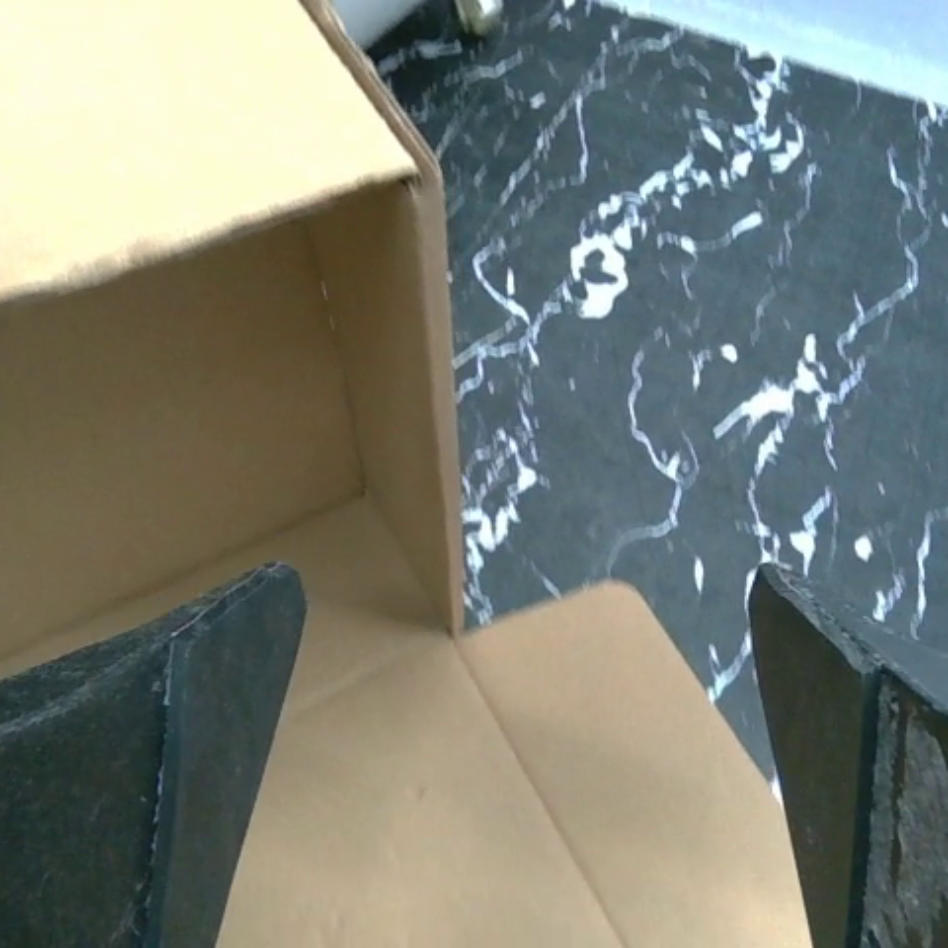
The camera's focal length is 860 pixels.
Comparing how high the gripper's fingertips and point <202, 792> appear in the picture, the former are higher.
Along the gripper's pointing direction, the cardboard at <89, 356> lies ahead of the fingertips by 6.3 centimeters.
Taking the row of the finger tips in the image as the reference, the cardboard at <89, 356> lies above it.
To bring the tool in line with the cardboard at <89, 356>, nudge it left.
